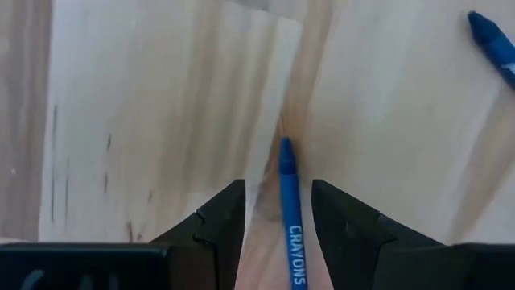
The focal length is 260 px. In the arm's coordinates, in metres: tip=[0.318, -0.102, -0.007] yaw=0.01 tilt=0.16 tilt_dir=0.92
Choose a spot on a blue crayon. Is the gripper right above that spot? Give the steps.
Blue crayon: at (290, 210)
Where the gripper would land: (282, 190)
Offset right in the picture ≈ 0.004 m
Offset up in the picture ≈ -0.009 m
Picture right, in the arm's axes = (cos(yaw), sin(yaw)) = (cos(0.01), sin(0.01)) = (1.000, 0.010)
Picture up, in the arm's axes = (-sin(yaw), cos(yaw)) = (-0.010, 1.000)
Move = offset right × picture right + offset up × picture up = 0.004 × (1.000, 0.010) + (-0.009) × (-0.010, 1.000) = (0.004, -0.009) m
New position = tip + move = (0.318, -0.102) + (0.004, -0.009) = (0.322, -0.111) m
Distance to move = √(0.004² + (-0.009)²) = 0.010 m
Lined up (within 0.02 m)? 0.010 < 0.02, so yes
